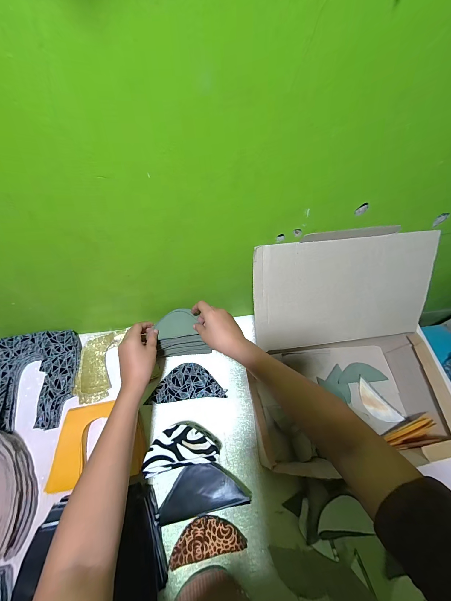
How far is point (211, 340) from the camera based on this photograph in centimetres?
40.4

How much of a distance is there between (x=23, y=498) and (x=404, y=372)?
0.723 metres

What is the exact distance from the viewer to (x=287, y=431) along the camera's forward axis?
455 mm

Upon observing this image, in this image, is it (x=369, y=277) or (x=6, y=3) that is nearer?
(x=6, y=3)

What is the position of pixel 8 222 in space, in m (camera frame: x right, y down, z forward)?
(-0.254, -0.092, 0.279)

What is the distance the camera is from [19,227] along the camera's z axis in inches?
11.34

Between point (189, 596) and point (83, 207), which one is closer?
point (83, 207)

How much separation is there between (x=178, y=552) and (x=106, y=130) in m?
0.565

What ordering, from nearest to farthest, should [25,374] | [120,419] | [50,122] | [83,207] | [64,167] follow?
1. [50,122]
2. [64,167]
3. [83,207]
4. [120,419]
5. [25,374]

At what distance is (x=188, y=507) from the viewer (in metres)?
0.375

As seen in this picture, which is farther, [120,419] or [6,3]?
[120,419]

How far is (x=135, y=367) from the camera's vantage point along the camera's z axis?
1.258ft

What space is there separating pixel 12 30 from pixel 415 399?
705 millimetres

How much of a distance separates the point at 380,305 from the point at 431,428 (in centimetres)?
23.3

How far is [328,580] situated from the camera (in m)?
0.366

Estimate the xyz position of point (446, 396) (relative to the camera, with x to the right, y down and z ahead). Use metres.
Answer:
(0.373, 0.162, 0.401)

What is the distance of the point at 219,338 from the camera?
39.5 cm

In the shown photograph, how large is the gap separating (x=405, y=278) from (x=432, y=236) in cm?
7.5

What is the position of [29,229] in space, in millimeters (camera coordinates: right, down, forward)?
(-241, -87, 292)

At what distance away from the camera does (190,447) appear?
0.388 meters

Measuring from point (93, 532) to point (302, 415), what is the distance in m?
0.268

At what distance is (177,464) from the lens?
1.240 feet

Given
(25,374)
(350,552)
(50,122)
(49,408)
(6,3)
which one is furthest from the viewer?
(25,374)
